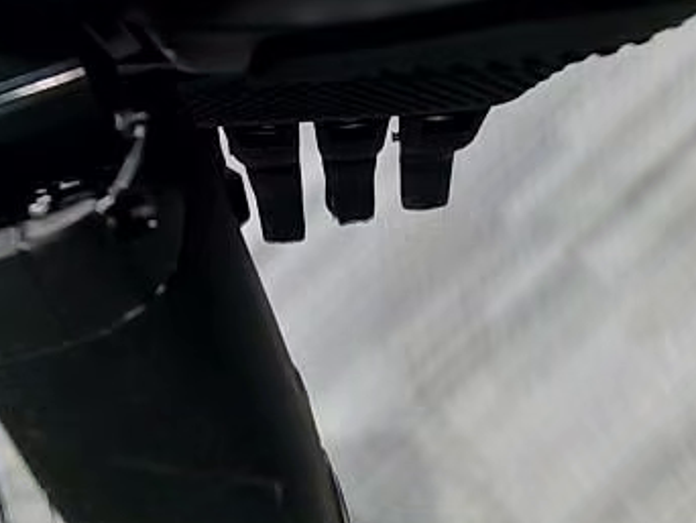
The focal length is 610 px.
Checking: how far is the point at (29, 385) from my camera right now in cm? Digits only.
6.1
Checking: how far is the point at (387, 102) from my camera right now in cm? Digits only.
7.1
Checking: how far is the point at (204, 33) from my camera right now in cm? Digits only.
5.5
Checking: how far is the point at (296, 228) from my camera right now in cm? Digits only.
16.7
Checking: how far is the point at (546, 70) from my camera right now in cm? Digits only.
6.8
